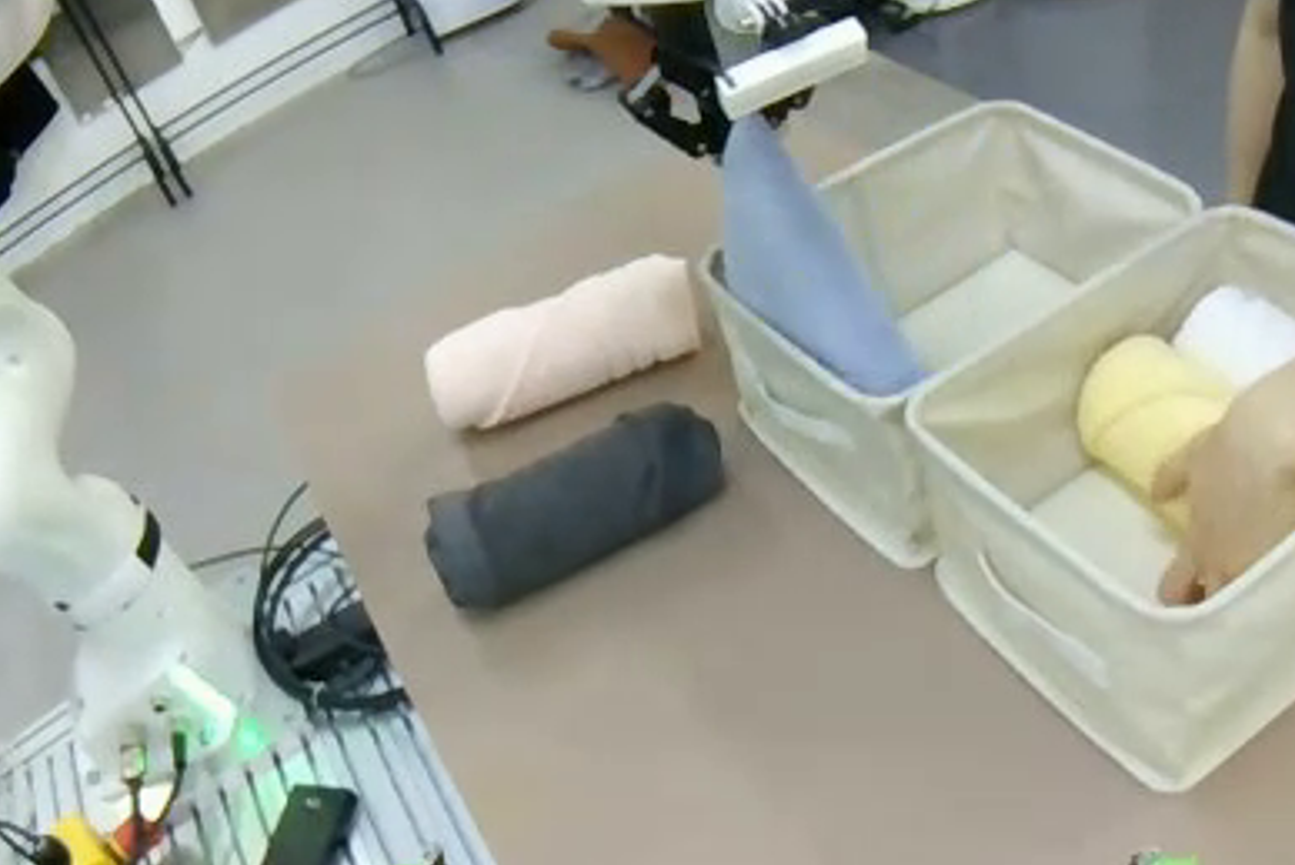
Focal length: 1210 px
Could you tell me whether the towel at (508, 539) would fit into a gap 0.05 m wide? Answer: no
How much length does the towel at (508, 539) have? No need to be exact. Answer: I'd say 0.21 m.
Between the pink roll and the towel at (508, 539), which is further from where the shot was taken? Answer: Looks like the pink roll.
